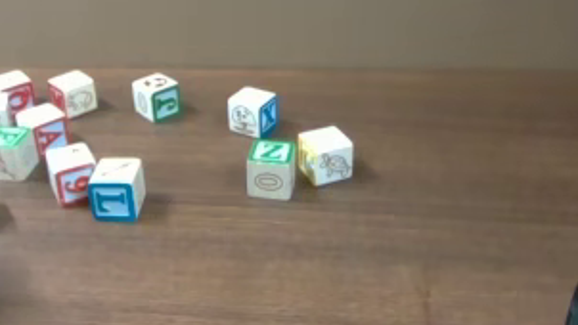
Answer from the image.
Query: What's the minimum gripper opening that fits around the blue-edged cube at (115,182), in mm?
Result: about 36 millimetres
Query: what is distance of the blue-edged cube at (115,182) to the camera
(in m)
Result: about 0.409 metres
